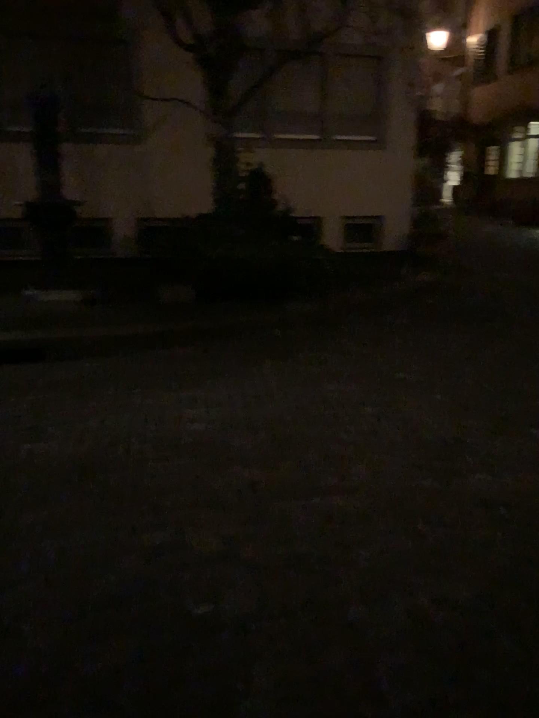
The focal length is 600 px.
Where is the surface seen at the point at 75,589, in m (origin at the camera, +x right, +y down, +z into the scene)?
(-0.65, 0.80, 2.01)

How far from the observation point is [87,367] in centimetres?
447

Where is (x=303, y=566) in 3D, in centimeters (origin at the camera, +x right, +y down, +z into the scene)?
(13, 78, 215)

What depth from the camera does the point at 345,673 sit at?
1.69 meters

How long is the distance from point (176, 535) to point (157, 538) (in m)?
0.08

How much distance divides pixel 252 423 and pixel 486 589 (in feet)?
5.48

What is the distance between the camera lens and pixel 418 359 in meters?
4.64

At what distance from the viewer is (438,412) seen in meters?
3.59

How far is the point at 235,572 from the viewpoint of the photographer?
211 cm

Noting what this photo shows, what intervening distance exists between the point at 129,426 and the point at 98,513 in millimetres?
933

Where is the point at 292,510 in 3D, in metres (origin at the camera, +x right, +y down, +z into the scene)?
(0.10, 0.67, 2.52)

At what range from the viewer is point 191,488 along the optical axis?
8.84 ft

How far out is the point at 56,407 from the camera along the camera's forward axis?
144 inches

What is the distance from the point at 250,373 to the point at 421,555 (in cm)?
230

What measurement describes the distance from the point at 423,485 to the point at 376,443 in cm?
47

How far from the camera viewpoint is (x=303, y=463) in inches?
116

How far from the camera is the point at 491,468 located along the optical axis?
2.91 metres
